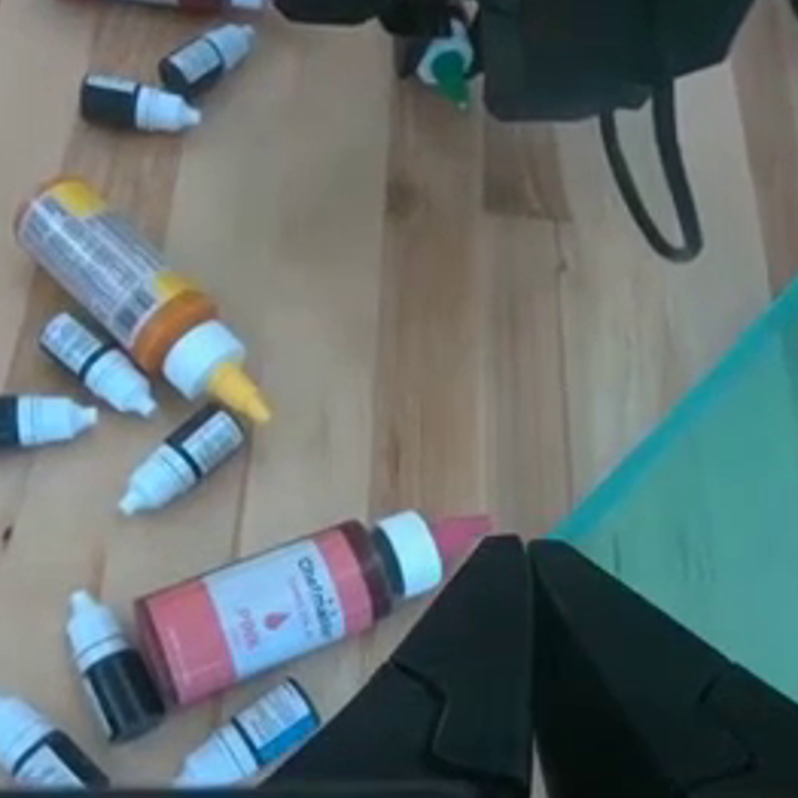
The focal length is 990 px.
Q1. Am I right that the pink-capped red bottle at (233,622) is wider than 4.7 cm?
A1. nope

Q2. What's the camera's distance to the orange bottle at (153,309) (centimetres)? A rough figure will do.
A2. 35 cm

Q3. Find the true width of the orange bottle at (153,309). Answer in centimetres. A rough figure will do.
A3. 3 cm

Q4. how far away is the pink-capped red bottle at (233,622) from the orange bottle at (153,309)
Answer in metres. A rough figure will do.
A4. 0.12 m

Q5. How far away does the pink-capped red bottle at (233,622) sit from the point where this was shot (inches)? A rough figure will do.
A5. 12 in

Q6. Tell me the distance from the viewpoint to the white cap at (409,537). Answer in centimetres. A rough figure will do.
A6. 33 cm

